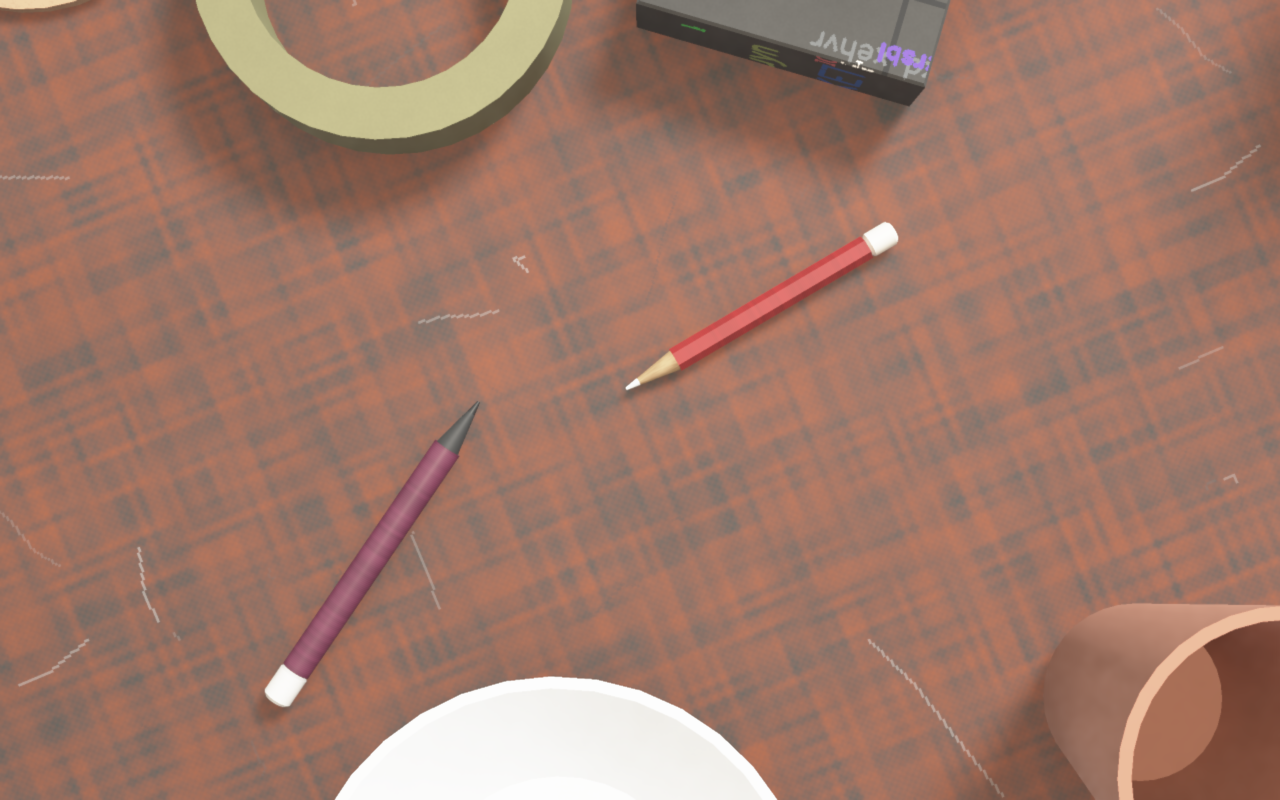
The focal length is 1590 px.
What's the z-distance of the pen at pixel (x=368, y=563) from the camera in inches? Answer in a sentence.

The range from the camera to the pen at pixel (x=368, y=563) is 17.6 in.

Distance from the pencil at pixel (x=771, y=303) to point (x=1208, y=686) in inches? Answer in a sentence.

Point (x=1208, y=686) and the pencil at pixel (x=771, y=303) sit about 6.5 in from each other.

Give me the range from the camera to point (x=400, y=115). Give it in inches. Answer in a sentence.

Point (x=400, y=115) has a depth from the camera of 17.1 in.

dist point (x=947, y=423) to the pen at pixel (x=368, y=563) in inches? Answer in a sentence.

The actual distance between point (x=947, y=423) and the pen at pixel (x=368, y=563) is close to 6.6 in.

